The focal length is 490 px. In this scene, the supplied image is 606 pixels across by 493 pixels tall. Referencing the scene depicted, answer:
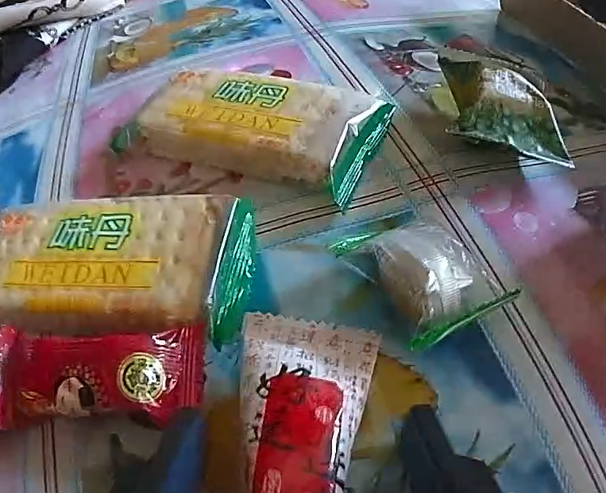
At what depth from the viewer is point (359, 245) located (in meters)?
0.165

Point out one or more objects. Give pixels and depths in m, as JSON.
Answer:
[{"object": "white-and-red candy packet", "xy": [300, 463], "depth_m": 0.101}]

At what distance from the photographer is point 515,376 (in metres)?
0.129

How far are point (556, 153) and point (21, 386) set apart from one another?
0.667ft

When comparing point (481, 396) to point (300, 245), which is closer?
point (481, 396)

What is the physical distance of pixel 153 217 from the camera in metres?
0.157

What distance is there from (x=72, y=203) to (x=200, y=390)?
0.287 ft

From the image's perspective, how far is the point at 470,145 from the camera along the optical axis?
195 millimetres

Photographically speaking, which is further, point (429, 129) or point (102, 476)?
point (429, 129)

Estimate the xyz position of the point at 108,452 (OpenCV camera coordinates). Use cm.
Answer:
(-5.7, 5.8, 12.4)

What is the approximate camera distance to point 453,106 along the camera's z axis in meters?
0.216

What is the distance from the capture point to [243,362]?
0.122m

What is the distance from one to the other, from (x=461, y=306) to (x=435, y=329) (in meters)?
0.012

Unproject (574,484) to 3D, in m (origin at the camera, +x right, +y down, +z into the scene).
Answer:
(0.074, 0.062, 0.105)

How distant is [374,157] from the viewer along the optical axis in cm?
19.4

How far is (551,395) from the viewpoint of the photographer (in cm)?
12.3

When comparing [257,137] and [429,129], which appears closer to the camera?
[257,137]

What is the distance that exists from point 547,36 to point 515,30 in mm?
23
